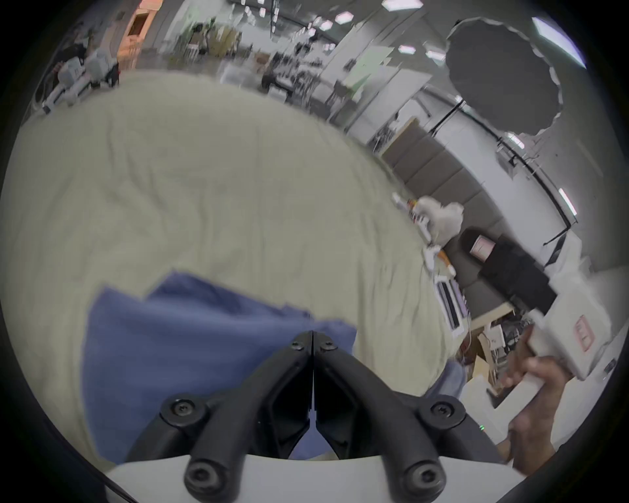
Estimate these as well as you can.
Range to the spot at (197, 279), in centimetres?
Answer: about 14.7 cm
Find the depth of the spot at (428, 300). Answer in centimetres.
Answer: about 40.5 cm
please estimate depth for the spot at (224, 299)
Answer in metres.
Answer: about 0.154 m
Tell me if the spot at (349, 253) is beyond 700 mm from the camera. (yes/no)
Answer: no
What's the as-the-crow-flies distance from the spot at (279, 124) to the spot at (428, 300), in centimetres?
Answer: about 65.8 cm
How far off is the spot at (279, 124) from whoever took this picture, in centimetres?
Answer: about 48.3 cm
